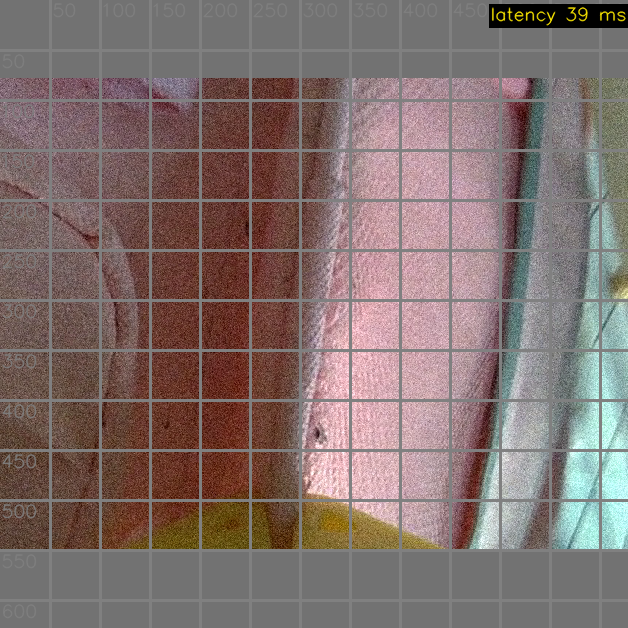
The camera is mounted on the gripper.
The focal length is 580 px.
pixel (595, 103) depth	62 centimetres
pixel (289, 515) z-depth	8 centimetres
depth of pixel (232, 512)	8 centimetres
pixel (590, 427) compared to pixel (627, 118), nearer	Pixel (590, 427)
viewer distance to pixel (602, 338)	57 centimetres
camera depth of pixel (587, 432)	52 centimetres
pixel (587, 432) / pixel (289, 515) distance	51 centimetres
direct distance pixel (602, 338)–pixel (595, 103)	24 centimetres
